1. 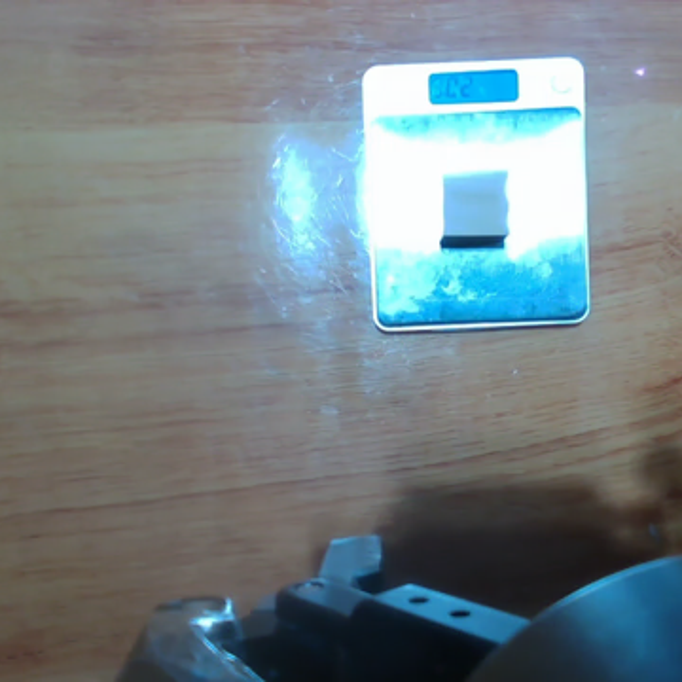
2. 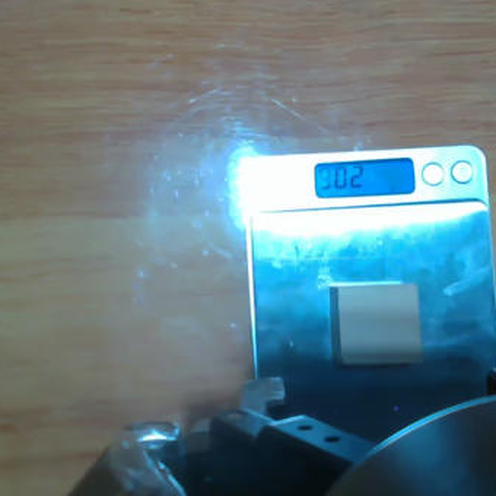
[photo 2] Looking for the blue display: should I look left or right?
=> Right
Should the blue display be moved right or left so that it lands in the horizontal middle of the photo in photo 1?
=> Left
